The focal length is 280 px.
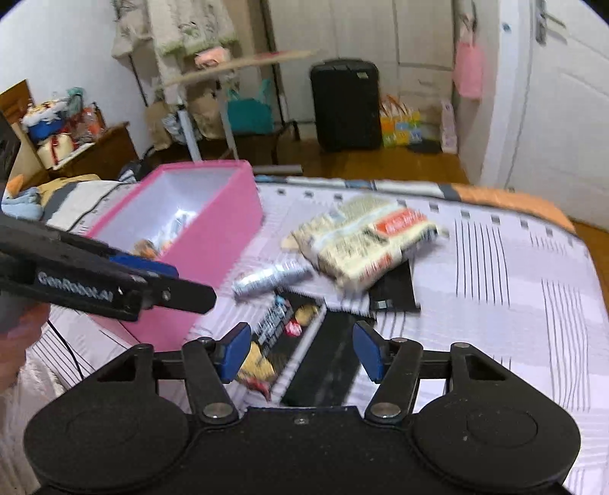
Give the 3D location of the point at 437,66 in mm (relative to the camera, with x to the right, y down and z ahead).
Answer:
(771, -1123, 1184)

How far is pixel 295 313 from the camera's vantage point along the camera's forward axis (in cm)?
31.2

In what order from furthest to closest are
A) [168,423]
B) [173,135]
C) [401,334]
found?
[173,135]
[401,334]
[168,423]

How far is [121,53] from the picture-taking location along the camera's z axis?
111.4 cm

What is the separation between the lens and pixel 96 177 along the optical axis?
0.983 m

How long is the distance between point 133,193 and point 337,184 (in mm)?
372

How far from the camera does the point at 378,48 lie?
1.187 meters

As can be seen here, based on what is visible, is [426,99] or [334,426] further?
[426,99]

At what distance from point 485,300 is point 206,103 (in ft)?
5.116

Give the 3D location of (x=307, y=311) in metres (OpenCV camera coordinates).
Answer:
(0.008, 0.051, 0.313)

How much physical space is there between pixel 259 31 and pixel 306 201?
1516mm

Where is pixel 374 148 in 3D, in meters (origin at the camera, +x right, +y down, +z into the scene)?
(0.416, -0.655, 1.479)

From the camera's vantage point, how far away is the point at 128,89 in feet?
4.355

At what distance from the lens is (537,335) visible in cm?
23.7

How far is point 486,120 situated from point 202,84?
143.8 cm

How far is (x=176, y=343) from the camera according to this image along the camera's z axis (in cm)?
30.4

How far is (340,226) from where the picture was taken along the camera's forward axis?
0.351 m

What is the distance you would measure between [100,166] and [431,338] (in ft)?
4.607

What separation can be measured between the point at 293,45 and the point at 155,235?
4.579 feet

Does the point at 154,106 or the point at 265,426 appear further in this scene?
the point at 154,106

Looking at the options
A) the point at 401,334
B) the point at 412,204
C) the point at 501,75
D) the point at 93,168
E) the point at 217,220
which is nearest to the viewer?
the point at 401,334

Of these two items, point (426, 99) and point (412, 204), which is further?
point (426, 99)

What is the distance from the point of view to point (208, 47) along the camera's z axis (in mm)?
1120
